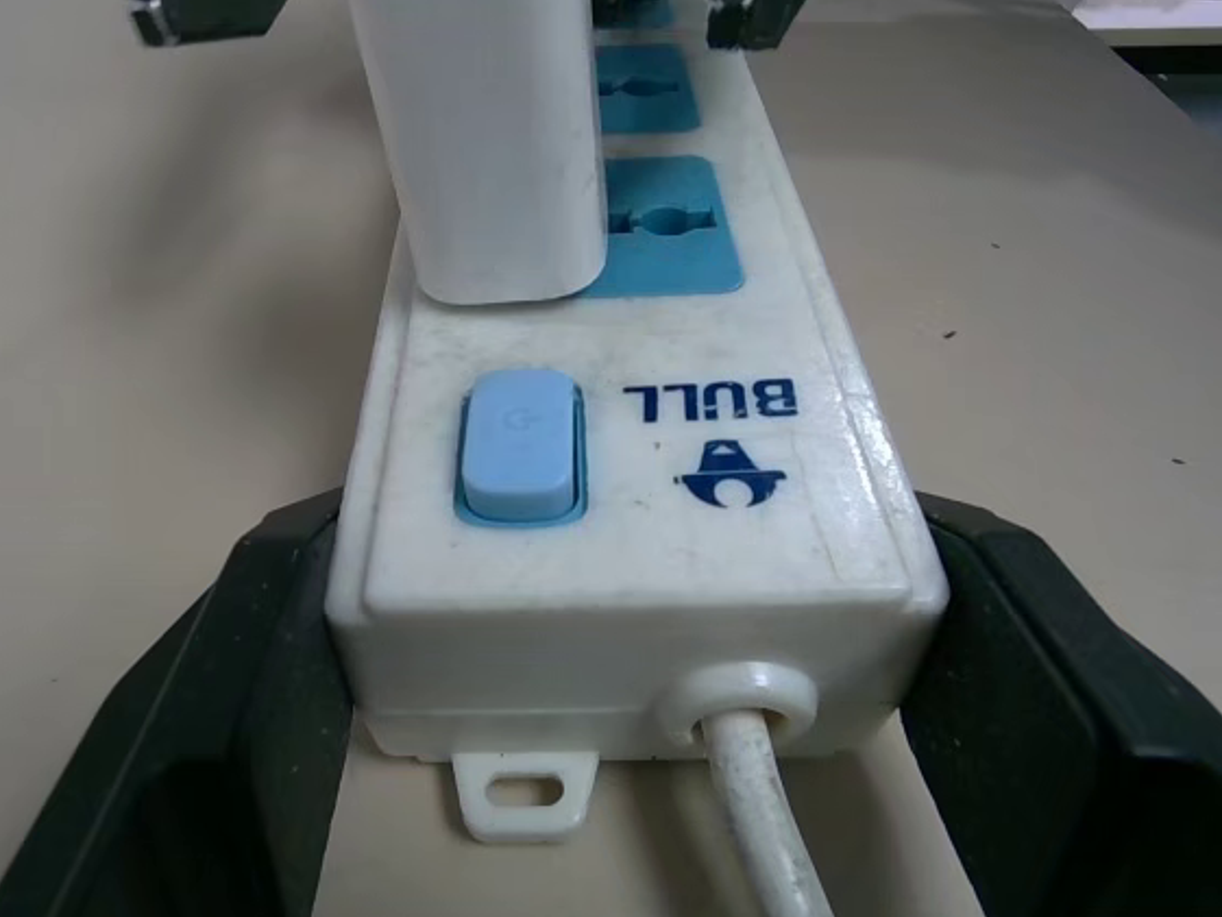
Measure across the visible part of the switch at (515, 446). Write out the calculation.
Physical size ~ 1.1 cm
Endpoints: (462, 446), (576, 446)
Size in the image = 576 - 462 = 114 px
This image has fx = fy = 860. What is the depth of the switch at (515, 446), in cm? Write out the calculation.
Depth = focal length * physical size / size in the image = 860 * 1.1 / 114 = 8.3 cm
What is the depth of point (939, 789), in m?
0.080
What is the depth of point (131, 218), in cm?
17.2
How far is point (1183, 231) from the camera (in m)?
0.171
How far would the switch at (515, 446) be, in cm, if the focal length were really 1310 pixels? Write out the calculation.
Depth = focal length * physical size / size in the image = 1310 * 1.1 / 114 = 12.6 cm
